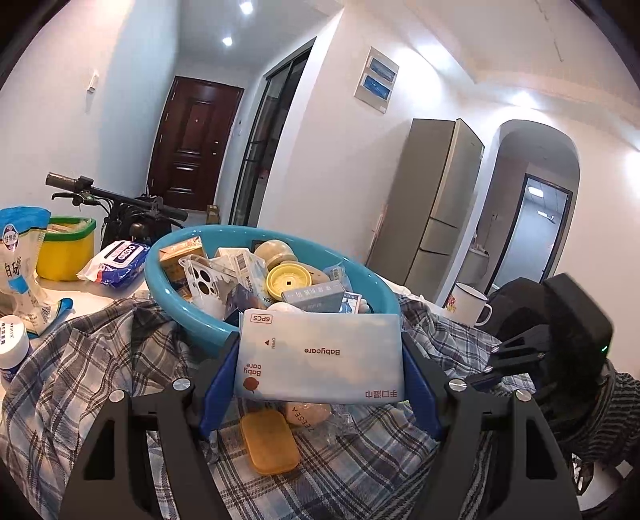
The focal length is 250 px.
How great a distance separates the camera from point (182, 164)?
3.133 meters

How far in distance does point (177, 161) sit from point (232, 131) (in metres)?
0.991

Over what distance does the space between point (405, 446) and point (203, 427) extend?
23.8cm

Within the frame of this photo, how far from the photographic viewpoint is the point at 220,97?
292.2cm

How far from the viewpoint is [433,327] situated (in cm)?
45.9

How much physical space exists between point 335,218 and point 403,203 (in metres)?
0.566

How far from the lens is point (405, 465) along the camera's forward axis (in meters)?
0.180

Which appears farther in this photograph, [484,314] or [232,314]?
[484,314]

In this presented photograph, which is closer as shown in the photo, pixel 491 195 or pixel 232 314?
pixel 232 314

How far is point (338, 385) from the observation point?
0.312 feet

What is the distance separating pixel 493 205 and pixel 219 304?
3.707 metres

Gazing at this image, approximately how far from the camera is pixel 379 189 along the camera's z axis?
186.1 centimetres

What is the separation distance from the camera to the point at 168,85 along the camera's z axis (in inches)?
86.48

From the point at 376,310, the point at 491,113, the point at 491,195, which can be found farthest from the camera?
the point at 491,195

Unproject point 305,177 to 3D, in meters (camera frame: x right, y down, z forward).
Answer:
(-0.092, -0.610, 1.537)

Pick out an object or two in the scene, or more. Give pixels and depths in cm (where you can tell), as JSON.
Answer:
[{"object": "plaid cloth", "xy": [100, 359]}, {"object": "wipes pack", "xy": [320, 351], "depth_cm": 10.1}, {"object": "blue bowl", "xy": [192, 316], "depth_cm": 17.5}]

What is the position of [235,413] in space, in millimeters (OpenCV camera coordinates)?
(-80, 135, 193)

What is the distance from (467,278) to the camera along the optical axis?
8.591 feet
